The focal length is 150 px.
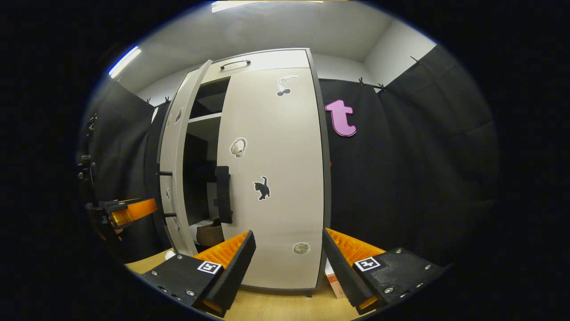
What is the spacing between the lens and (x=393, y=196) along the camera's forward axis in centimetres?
64.2

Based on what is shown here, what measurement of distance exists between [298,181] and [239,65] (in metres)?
0.483

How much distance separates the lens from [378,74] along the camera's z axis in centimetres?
105.2

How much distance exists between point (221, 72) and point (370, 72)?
1.763 m

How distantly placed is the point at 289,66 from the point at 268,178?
38.4 centimetres

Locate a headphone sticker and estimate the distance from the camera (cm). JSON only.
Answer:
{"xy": [238, 147], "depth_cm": 32.3}

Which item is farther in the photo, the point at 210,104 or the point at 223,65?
the point at 210,104

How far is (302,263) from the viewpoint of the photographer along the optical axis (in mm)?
278

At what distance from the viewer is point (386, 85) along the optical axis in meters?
0.675

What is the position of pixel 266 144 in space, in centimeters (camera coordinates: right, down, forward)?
(-4.3, -5.1, 31.7)

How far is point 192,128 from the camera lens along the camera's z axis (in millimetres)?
453

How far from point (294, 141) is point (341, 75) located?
1476 mm

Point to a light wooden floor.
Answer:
[271, 307]

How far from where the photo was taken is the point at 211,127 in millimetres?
487

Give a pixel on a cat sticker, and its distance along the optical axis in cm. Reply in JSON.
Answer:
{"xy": [262, 187], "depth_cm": 30.7}

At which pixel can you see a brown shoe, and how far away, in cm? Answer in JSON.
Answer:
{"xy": [210, 234], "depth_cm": 30.1}

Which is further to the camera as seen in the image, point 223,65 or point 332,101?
point 332,101

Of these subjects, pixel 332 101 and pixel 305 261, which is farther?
pixel 332 101

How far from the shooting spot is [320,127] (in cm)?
31.1

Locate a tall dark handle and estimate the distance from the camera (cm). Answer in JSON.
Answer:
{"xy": [223, 194], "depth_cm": 28.2}

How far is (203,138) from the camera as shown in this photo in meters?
0.604

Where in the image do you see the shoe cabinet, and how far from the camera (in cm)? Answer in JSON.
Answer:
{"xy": [267, 169], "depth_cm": 31.0}

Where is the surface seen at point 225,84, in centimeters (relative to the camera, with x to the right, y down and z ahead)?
(-21.9, -33.0, 40.8)
